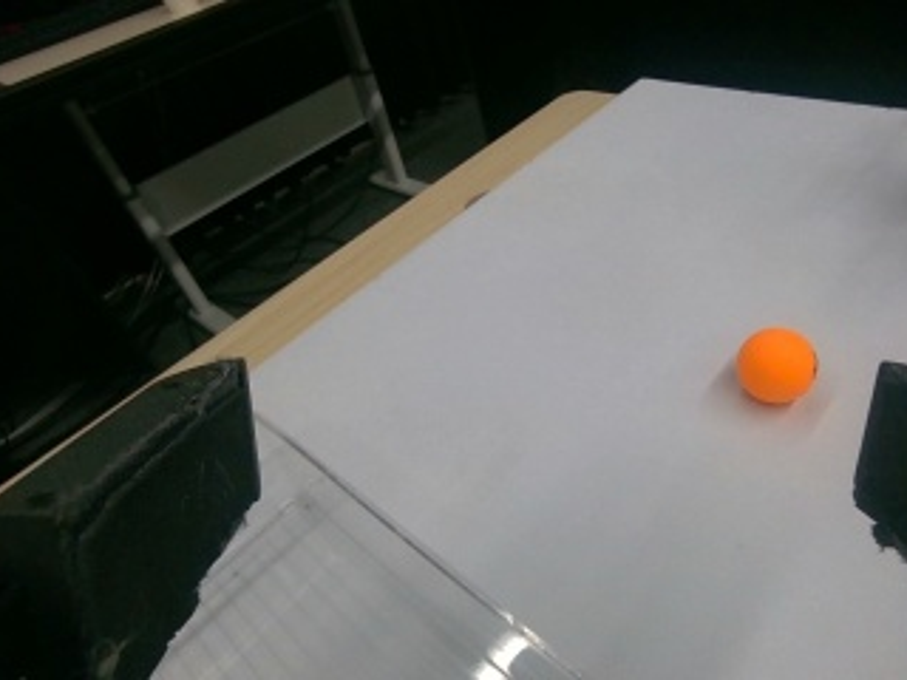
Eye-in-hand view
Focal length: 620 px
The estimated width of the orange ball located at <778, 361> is 39 mm.
